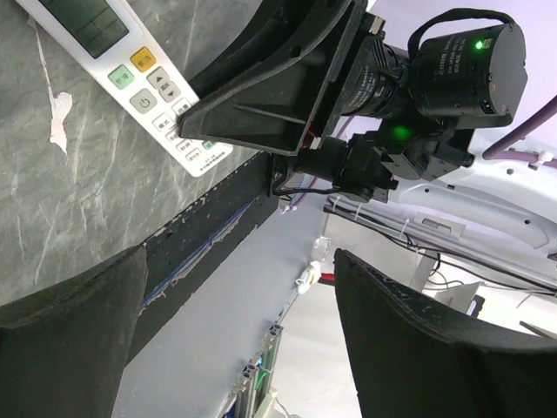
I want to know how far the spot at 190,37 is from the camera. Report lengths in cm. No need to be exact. Roughly 27 centimetres from the viewpoint.
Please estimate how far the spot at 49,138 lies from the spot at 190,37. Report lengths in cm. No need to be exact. My estimate is 13 centimetres.
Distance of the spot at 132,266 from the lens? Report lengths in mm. Roughly 130 millimetres from the viewpoint.
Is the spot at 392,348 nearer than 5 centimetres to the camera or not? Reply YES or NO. NO
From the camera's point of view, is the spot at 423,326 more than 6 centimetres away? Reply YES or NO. YES
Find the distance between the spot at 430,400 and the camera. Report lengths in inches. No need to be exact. Around 3 inches.
